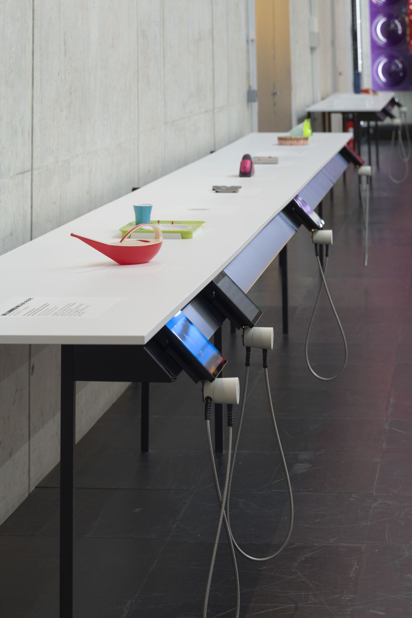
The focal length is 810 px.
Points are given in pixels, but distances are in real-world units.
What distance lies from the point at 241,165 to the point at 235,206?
2.72ft

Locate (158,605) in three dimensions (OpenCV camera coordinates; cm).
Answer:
(-12, 75, 205)

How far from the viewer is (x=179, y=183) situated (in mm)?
3596

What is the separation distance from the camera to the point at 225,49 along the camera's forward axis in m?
5.89

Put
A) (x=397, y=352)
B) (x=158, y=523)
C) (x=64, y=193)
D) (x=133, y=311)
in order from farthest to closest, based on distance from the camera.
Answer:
(x=397, y=352) → (x=64, y=193) → (x=158, y=523) → (x=133, y=311)

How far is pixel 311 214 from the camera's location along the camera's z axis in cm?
318

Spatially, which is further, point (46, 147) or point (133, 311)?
point (46, 147)

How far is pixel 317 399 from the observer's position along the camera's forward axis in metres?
3.42

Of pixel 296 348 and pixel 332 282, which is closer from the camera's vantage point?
pixel 296 348

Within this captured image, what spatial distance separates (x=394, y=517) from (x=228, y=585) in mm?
597

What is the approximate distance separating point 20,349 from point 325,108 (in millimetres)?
7042

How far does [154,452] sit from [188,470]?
22cm

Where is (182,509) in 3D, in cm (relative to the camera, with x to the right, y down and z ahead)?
(-7, 63, 255)

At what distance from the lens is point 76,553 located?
2.31 meters

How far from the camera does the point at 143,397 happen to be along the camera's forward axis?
9.76 ft

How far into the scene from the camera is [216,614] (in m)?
2.00

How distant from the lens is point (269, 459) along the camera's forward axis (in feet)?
9.44

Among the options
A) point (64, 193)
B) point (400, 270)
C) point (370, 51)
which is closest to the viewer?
point (64, 193)

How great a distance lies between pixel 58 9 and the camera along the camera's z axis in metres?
2.79

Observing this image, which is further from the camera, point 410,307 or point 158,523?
point 410,307

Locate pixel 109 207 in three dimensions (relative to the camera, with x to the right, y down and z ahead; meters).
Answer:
(-0.36, -0.38, 3.02)

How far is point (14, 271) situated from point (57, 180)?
0.83 m

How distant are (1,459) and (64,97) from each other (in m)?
1.29
